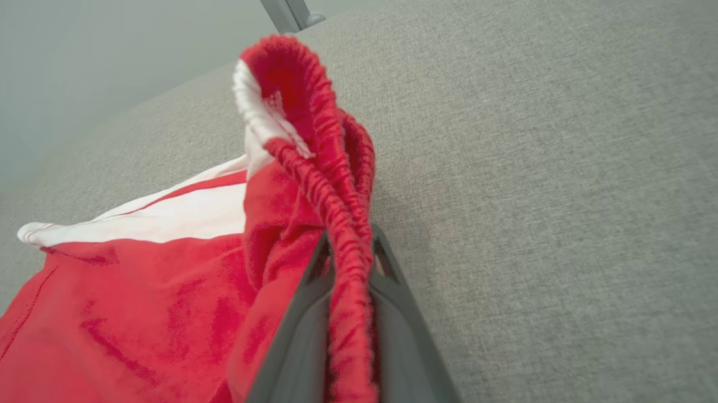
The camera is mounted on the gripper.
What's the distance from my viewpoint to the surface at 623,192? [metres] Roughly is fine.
0.13
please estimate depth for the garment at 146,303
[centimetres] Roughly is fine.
15
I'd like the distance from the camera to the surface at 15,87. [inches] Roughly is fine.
24
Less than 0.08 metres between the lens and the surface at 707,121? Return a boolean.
false
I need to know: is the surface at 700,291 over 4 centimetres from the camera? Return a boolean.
true
